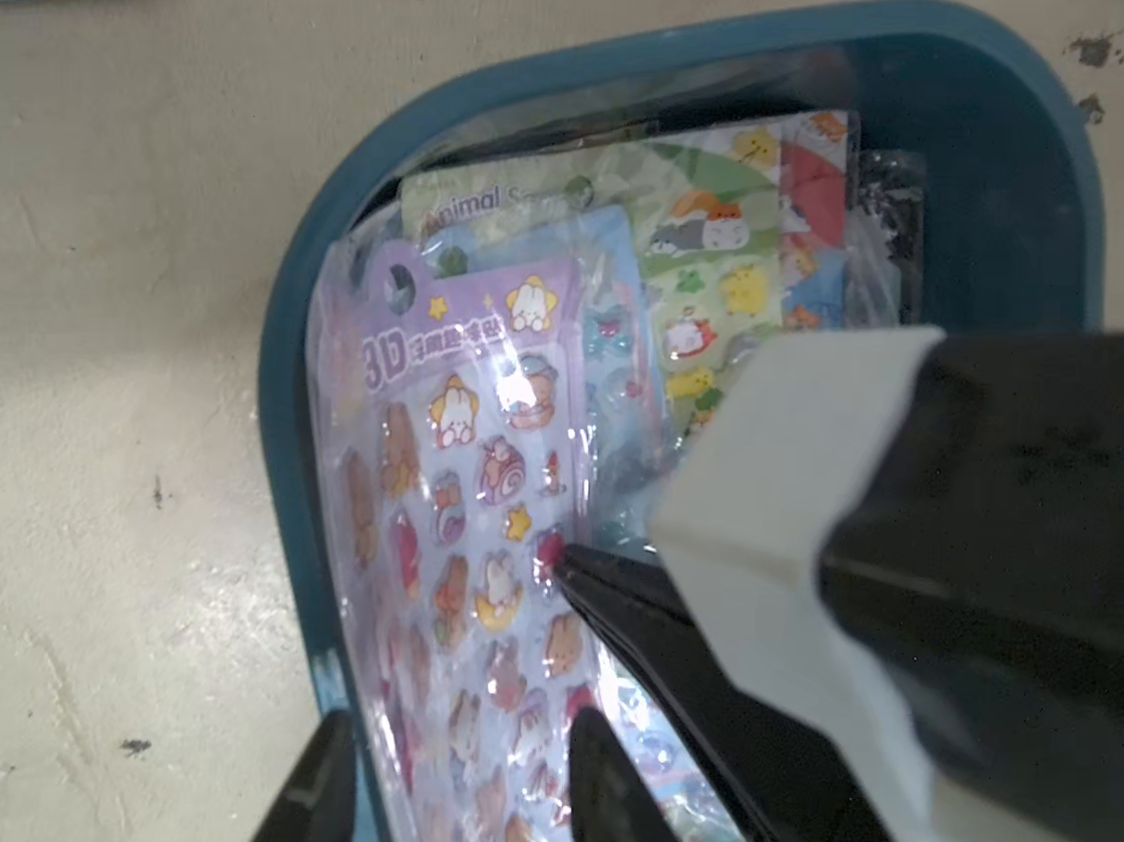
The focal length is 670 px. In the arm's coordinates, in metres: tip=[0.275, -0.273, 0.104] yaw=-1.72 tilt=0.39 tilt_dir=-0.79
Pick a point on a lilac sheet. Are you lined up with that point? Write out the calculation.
Lilac sheet: pixel (475, 502)
Where the gripper would land: (414, 571)
Offset right in the picture: about 0.016 m
Offset up in the picture: about 0.009 m
Picture right, in the arm's axes = (cos(yaw), sin(yaw)) = (cos(-1.72), sin(-1.72)) = (-0.149, -0.989)
Picture up, in the arm's axes = (-sin(yaw), cos(yaw)) = (0.989, -0.149)
Move = offset right * picture right + offset up * picture up = 0.016 * (-0.149, -0.989) + 0.009 * (0.989, -0.149) = (0.007, -0.017) m
New position = tip + move = (0.275, -0.273) + (0.007, -0.017) = (0.282, -0.290) m
Length of the move = sqrt(0.007^2 + (-0.017)^2) = 0.018 m
Lined up (within 0.02 m)? 0.018 < 0.02, so yes
